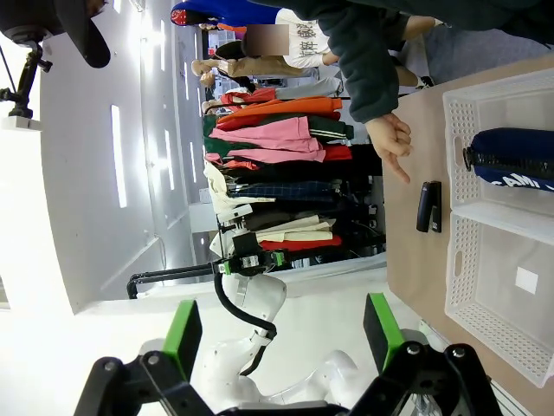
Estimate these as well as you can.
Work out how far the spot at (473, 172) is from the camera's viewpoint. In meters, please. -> 0.498 m
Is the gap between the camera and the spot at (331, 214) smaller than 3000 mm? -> yes
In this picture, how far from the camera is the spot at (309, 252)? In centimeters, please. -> 215.0 cm
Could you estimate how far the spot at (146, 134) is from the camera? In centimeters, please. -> 403.1 cm
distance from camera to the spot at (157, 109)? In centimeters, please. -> 462.1 cm
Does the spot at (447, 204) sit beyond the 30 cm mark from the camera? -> yes
